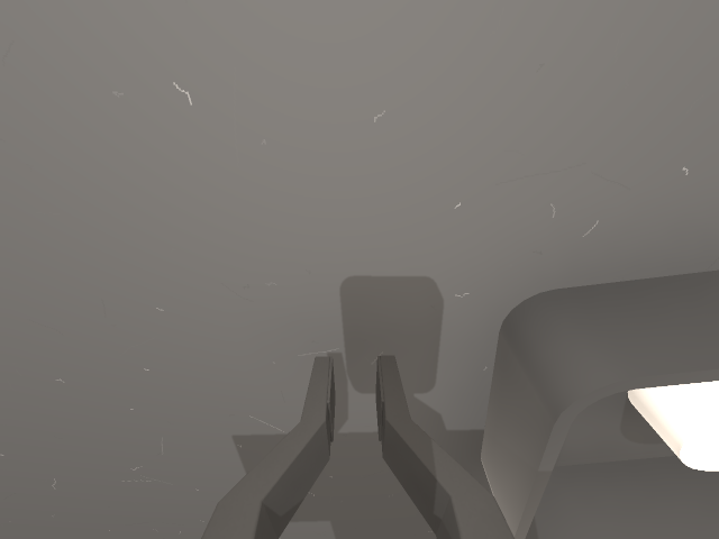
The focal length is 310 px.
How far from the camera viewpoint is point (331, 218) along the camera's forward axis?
4.00 inches

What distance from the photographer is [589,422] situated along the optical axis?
162 millimetres

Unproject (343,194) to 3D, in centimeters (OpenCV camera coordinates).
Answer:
(-0.5, -2.4, 9.7)

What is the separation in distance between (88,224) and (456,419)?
7.06 inches

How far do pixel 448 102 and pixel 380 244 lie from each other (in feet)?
0.153

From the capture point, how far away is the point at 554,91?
84 mm

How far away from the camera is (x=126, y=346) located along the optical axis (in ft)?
0.424

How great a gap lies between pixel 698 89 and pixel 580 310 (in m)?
0.070

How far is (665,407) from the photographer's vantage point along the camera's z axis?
5.07 inches

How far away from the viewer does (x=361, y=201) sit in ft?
0.324

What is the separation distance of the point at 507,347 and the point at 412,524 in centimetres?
19.6

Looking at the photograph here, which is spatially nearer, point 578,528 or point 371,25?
point 371,25

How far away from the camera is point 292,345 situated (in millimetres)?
131

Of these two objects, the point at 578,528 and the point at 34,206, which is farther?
the point at 578,528

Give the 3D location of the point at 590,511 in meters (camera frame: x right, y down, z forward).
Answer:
(0.124, 0.130, 0.166)

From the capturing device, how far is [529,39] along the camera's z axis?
78mm

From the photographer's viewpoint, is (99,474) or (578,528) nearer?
(578,528)

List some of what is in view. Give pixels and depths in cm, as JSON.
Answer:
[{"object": "tray", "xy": [609, 438], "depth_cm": 17.1}]
